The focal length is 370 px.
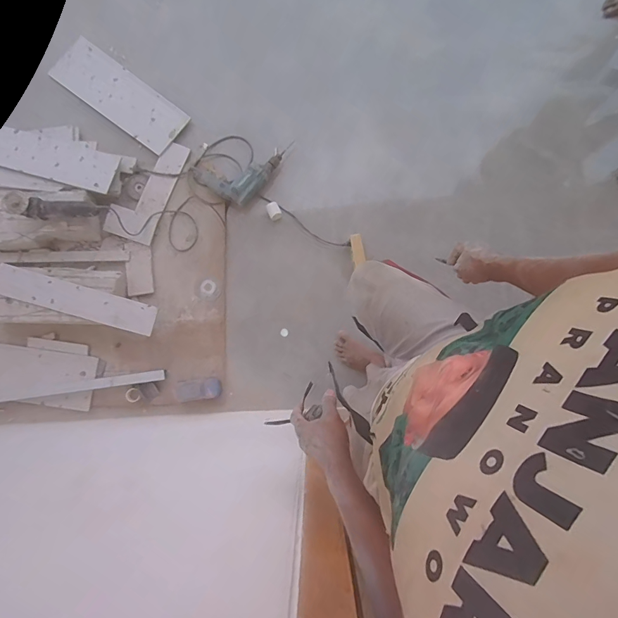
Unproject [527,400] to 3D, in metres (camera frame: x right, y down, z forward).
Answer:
(0.124, 0.052, 0.208)

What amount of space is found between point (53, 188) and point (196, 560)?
4.461ft

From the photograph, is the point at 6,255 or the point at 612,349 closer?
the point at 612,349

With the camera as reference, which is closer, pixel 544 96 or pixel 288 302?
pixel 288 302

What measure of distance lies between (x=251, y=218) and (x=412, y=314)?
0.904m

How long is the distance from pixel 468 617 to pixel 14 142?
6.019 ft

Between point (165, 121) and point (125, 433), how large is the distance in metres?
1.162

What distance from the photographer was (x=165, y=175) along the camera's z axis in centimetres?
143.3

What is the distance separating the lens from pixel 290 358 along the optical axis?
1364mm

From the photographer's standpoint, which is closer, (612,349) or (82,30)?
(612,349)

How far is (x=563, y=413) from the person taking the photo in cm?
18.7

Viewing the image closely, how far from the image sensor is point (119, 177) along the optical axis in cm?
139.6

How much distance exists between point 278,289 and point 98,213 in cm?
69.5

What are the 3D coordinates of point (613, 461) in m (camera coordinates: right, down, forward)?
(0.130, 0.065, 0.156)

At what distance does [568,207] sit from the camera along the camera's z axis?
4.719 ft

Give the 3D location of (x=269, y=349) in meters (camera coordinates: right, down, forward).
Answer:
(-0.146, 0.149, 1.359)

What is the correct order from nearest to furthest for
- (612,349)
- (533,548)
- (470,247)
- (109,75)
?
(533,548), (612,349), (470,247), (109,75)

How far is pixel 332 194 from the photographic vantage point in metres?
1.453

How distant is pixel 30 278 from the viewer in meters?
1.292

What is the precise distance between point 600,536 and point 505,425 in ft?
0.226

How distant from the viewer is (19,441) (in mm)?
942

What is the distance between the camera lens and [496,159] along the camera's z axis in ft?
4.820

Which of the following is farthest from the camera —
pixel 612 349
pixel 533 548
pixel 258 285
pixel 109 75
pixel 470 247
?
pixel 109 75
